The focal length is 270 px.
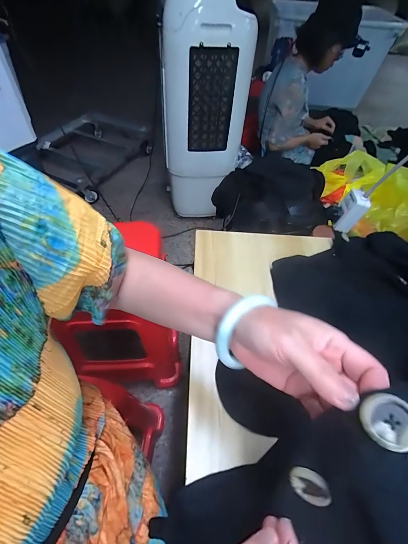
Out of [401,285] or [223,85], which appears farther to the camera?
[223,85]

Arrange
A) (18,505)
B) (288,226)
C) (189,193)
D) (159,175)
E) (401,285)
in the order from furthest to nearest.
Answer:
(159,175) > (189,193) > (288,226) > (401,285) > (18,505)

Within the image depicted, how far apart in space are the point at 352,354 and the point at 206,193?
49.59 inches

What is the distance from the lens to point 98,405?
0.38 m

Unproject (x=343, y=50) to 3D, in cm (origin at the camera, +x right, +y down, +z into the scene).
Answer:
(55.4, -89.3, 108.9)

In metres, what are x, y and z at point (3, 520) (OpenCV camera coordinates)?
(-0.130, 0.161, 0.173)

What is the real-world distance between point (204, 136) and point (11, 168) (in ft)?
3.82

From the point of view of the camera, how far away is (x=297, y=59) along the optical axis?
122.7cm

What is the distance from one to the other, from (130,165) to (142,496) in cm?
191.7

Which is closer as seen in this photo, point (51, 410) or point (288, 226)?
point (51, 410)

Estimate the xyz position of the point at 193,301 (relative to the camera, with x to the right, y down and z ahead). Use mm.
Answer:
(-11, 29, 270)

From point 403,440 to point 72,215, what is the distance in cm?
24.5

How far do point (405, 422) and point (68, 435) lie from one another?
0.24 metres

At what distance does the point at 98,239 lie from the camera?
0.21 meters

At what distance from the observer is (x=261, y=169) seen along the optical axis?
2.528 feet

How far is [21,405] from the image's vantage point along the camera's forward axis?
0.608 feet

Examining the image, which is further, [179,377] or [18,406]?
[179,377]

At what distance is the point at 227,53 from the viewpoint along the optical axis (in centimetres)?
94.9

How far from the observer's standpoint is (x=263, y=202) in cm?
76.8

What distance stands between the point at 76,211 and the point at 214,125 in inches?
44.49

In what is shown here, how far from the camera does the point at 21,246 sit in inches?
6.77

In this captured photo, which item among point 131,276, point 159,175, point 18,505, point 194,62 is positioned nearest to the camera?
point 18,505

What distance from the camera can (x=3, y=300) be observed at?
175 mm
